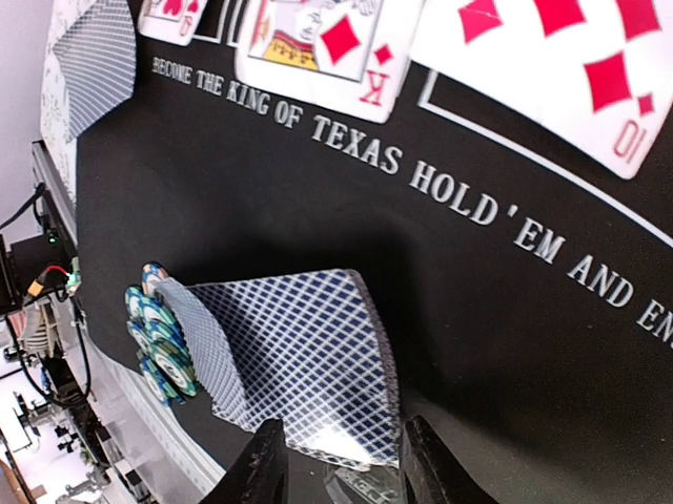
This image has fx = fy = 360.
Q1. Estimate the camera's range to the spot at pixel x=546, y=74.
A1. About 5.9 centimetres

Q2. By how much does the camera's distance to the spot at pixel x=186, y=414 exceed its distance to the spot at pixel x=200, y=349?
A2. About 7.9 centimetres

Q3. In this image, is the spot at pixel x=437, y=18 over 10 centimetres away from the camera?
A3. No

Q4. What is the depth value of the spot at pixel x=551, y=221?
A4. About 7.1 centimetres

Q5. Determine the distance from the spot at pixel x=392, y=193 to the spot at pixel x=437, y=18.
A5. About 4.6 centimetres

